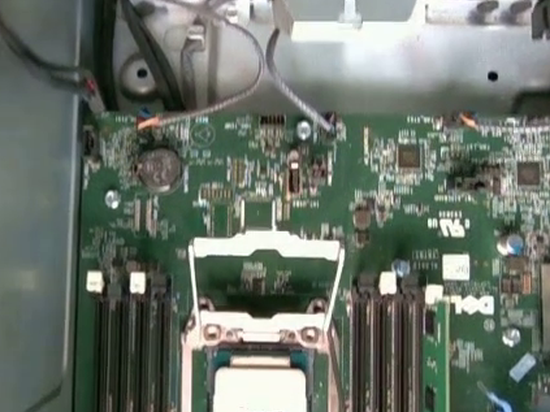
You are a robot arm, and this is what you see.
farther object (the surface at column 243, row 79 | the surface at column 34, row 285) = The surface at column 243, row 79.
extra camera distance the surface at column 527, row 79 compared to the surface at column 77, row 339 = 0.038 m.
lens-to-surface at column 372, row 52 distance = 0.279 m.
the surface at column 402, row 22 depth value = 0.181 m.
sensor-to-surface at column 128, row 261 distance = 0.249 m.
